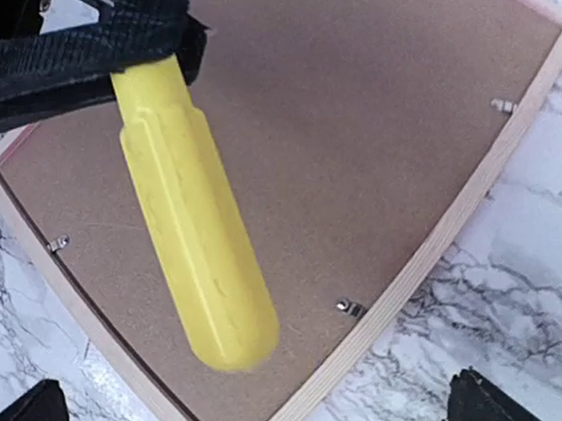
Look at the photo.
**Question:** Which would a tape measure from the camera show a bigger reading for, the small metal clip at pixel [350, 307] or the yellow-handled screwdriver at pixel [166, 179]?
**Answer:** The small metal clip.

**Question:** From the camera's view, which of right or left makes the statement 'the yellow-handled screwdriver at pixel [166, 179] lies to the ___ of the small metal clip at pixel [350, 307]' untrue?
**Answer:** Right.

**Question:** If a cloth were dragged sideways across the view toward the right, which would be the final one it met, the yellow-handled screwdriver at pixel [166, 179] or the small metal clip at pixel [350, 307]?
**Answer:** The small metal clip.

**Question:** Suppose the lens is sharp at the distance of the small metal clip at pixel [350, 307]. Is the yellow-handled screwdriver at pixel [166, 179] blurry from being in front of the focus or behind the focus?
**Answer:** In front of the focus.

